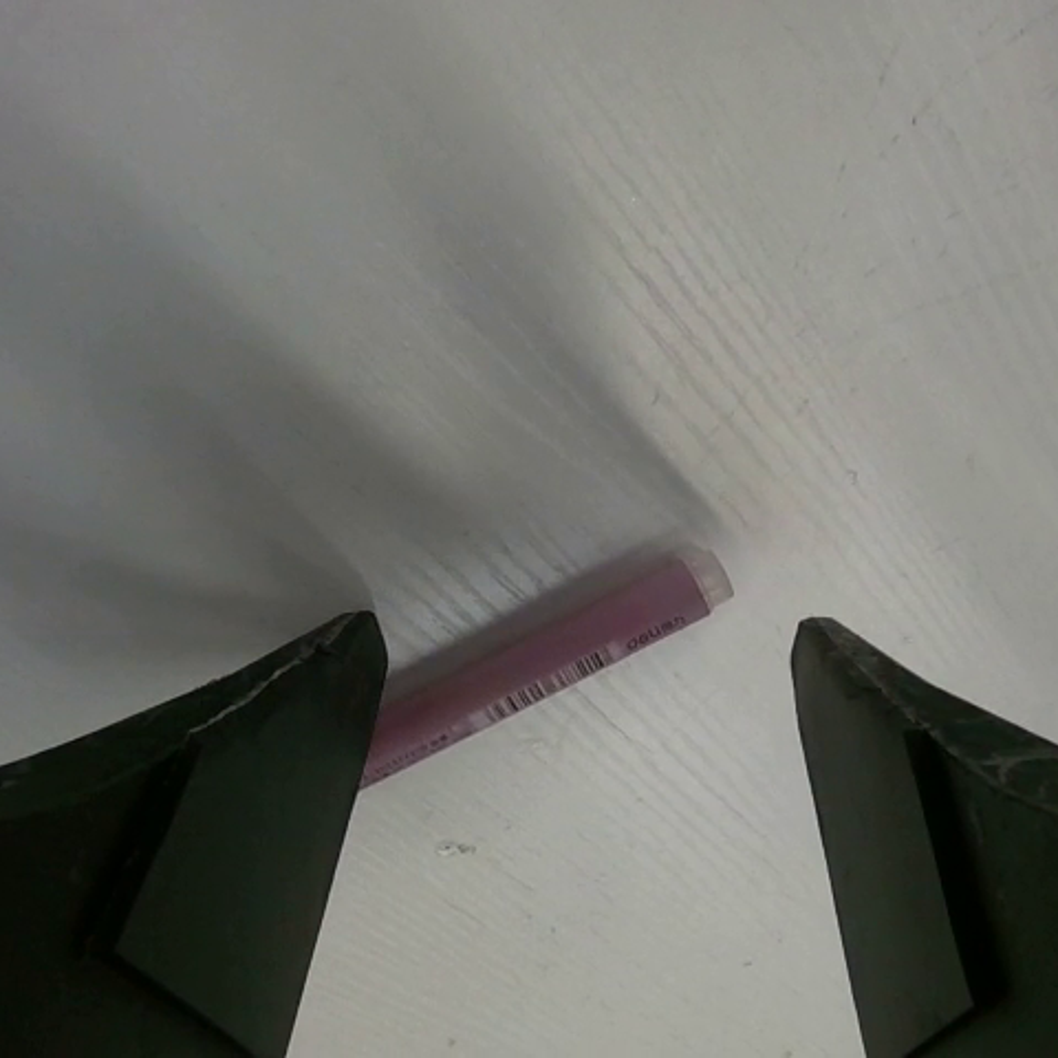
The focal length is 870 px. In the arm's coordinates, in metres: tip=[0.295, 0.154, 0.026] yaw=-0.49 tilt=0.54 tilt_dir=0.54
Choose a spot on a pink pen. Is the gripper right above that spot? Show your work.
Pink pen: at (567, 664)
Spot straight below the gripper: (577, 624)
Gap right in the image ≈ -0.003 m
Gap up in the image ≈ -0.007 m
Image right, in the arm's axes = (cos(yaw), sin(yaw)) = (cos(-0.49), sin(-0.49)) = (0.882, -0.471)
Image up, in the arm's axes = (-sin(yaw), cos(yaw)) = (0.471, 0.882)
Move = gap right · image right + gap up · image up = -0.003 · (0.882, -0.471) + (-0.007) · (0.471, 0.882) = (-0.006, -0.005) m
Goal = tip + move = (0.295, 0.154) + (-0.006, -0.005) = (0.289, 0.149) m
Distance to move = √((-0.006)² + (-0.005)²) = 0.008 m
Lined up (within 0.02 m)? 0.008 < 0.02, so yes
